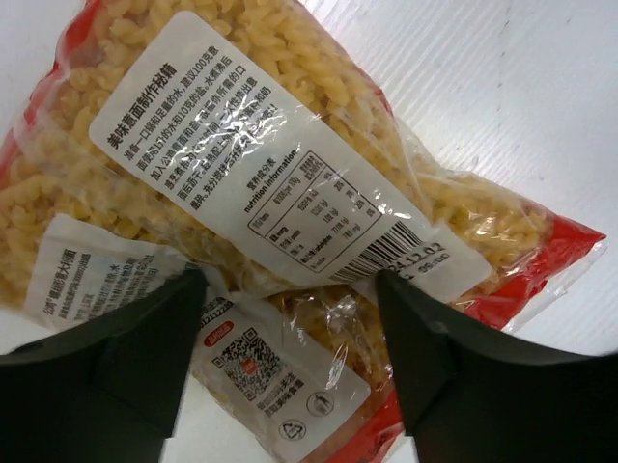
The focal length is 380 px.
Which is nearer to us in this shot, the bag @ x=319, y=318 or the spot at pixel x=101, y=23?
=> The spot at pixel x=101, y=23.
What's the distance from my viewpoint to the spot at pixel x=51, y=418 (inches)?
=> Around 2.4 inches.
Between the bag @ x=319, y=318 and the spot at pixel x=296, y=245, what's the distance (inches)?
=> Around 1.3 inches.
